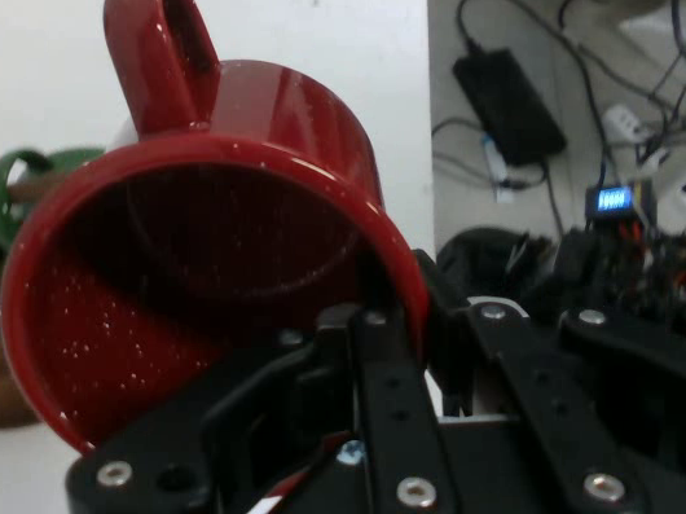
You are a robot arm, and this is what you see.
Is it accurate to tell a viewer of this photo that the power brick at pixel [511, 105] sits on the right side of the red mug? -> Yes
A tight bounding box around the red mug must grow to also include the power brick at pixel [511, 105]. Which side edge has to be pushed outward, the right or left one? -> Right
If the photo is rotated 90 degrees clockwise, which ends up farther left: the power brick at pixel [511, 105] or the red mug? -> The red mug
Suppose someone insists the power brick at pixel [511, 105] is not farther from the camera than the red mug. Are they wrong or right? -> Wrong
